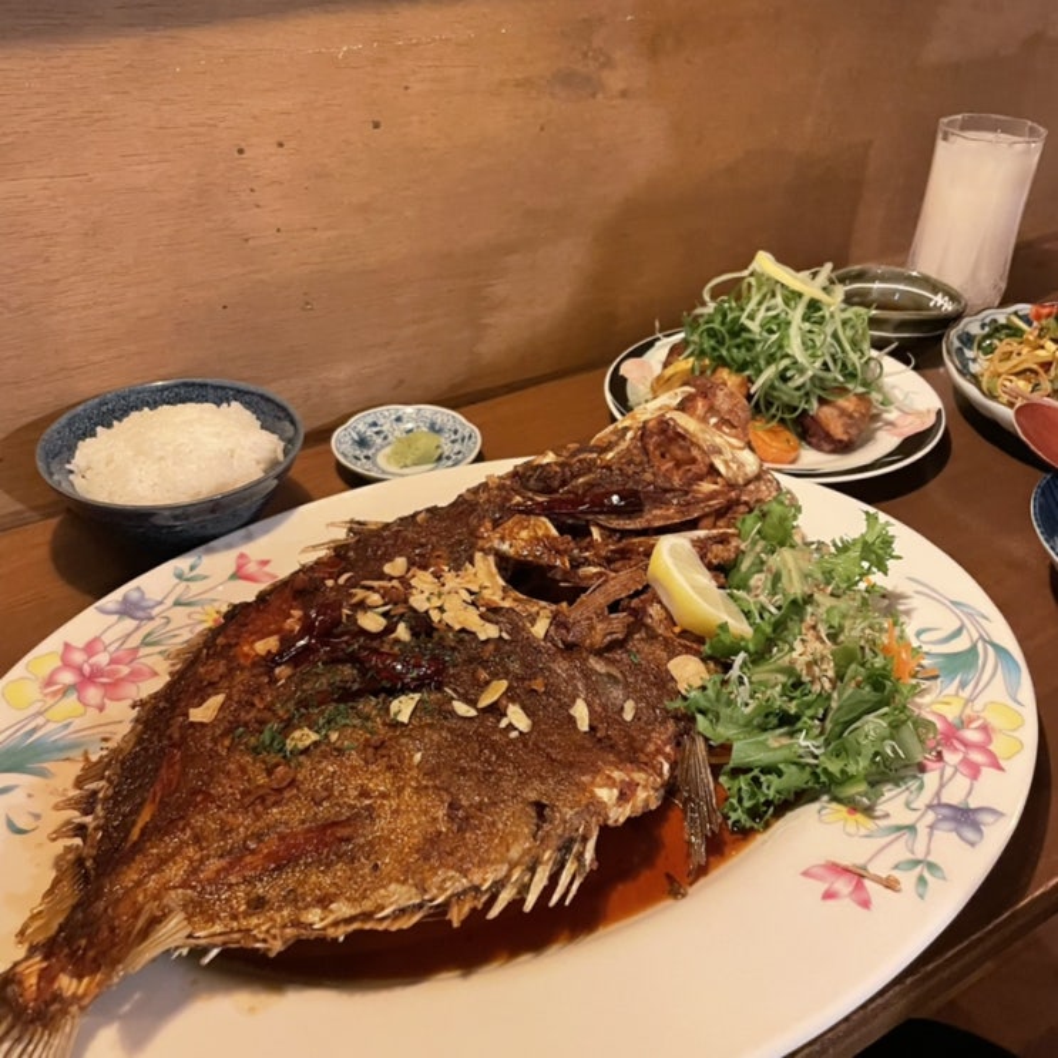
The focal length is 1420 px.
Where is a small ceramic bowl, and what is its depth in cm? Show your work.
Position in the image: (168, 516)
Edge pixels: (37, 467), (296, 453)
Apparent size = sqrt((296 - 37)^2 + (467 - 453)^2) = 259 px
Physical size: about 13.1 cm
Depth = focal length * physical size / apparent size = 1420 * 13.1 / 259 = 71.8 cm
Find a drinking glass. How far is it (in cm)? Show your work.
Position in the image: (976, 202)
Edge pixels: (967, 311), (996, 114)
Apparent size = sqrt((996 - 967)^2 + (311 - 114)^2) = 199 px
Physical size: about 13.5 cm
Depth = focal length * physical size / apparent size = 1420 * 13.5 / 199 = 96.3 cm
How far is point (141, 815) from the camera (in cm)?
57.0
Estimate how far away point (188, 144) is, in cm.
71.0
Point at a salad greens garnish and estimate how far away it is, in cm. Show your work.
Position in the image: (810, 672)
Edge pixels: (796, 501), (808, 795)
Apparent size = sqrt((808 - 796)^2 + (795 - 501)^2) = 294 px
Physical size: about 13.1 cm
Depth = focal length * physical size / apparent size = 1420 * 13.1 / 294 = 63.3 cm
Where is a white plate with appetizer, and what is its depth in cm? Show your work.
Position in the image: (792, 375)
Edge pixels: (652, 335), (943, 432)
Apparent size = sqrt((943 - 652)^2 + (432 - 335)^2) = 307 px
Physical size: about 18.1 cm
Depth = focal length * physical size / apparent size = 1420 * 18.1 / 307 = 83.7 cm
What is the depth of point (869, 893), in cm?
57.6
